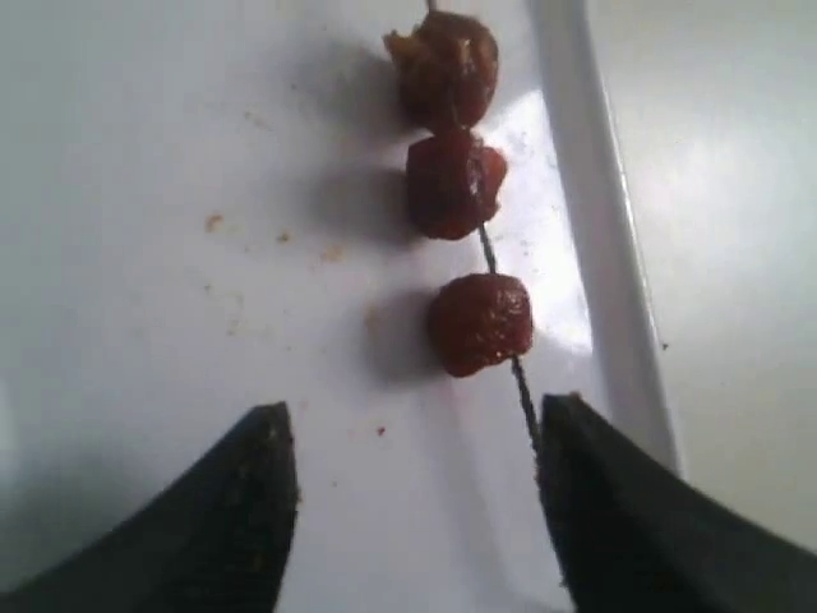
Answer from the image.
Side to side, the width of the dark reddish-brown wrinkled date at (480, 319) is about 0.026 m.
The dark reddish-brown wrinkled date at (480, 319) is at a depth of 0.145 m.
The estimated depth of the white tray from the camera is 0.129 m.
